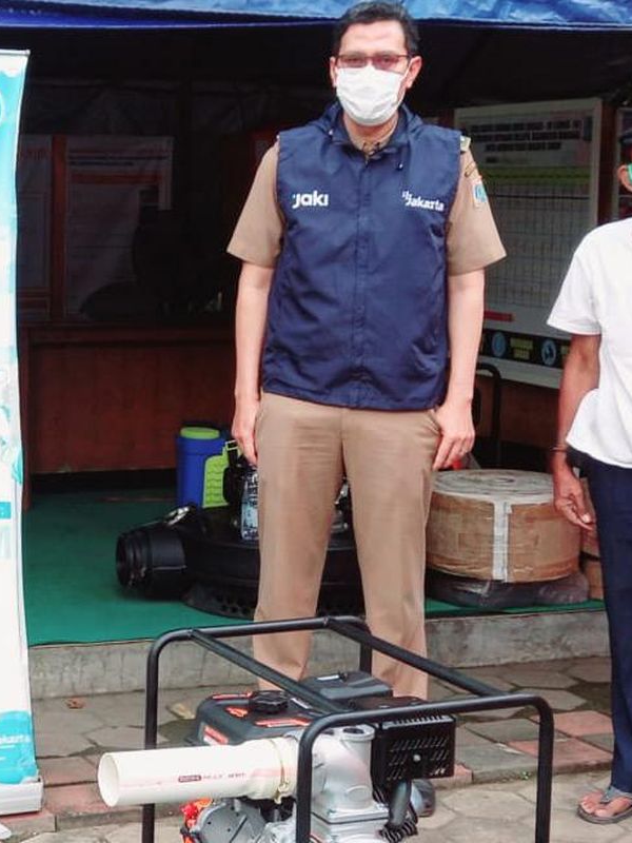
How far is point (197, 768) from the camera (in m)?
2.920
